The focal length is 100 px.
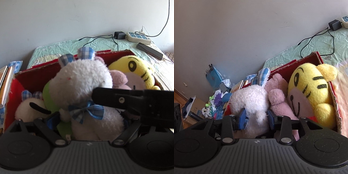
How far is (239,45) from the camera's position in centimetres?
64.3

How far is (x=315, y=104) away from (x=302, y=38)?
0.516 meters

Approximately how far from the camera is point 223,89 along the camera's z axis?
79.9cm

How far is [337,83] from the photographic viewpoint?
221 millimetres

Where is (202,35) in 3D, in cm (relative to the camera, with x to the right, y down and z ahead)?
(-46.5, -41.1, 62.0)

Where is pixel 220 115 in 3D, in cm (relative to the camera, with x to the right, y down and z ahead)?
(-28.7, 20.5, 65.6)

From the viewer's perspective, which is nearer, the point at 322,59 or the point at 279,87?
the point at 279,87

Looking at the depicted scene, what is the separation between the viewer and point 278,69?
0.768 feet

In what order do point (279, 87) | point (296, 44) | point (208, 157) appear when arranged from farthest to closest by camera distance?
point (296, 44) > point (279, 87) > point (208, 157)

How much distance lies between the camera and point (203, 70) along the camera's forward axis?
0.943 m

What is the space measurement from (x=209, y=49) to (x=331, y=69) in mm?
851

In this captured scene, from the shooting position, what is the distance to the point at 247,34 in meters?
0.568

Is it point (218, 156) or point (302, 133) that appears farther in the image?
point (302, 133)

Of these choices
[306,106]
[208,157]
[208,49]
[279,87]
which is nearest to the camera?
[208,157]

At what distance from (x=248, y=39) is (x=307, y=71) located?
56.3 centimetres

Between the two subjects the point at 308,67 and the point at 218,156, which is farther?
the point at 308,67

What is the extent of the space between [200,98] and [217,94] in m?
1.068

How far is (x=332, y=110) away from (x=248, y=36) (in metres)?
0.617

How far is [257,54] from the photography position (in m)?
0.668

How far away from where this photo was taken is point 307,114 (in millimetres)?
131

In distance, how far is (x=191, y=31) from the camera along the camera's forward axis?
0.592 meters

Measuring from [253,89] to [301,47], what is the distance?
447 millimetres

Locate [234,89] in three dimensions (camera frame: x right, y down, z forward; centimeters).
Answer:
(-18.5, 1.5, 69.6)
